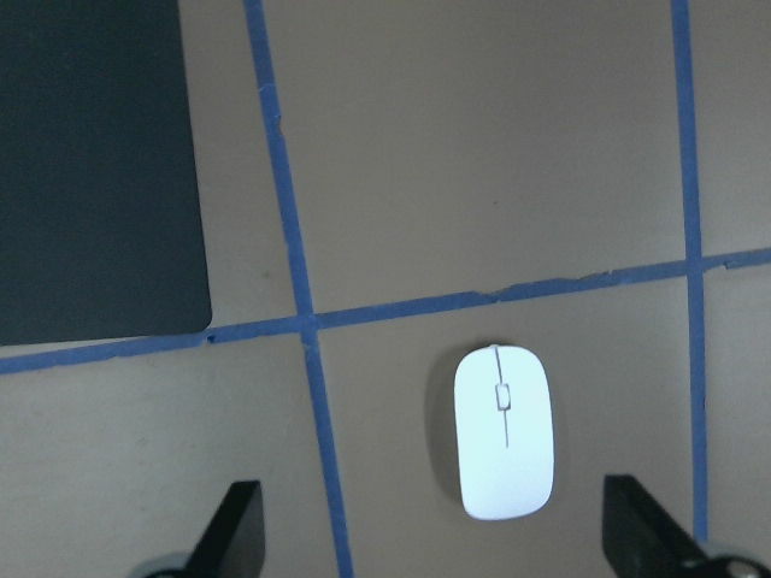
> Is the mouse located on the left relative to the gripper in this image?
no
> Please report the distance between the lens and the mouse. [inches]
~13.0 inches
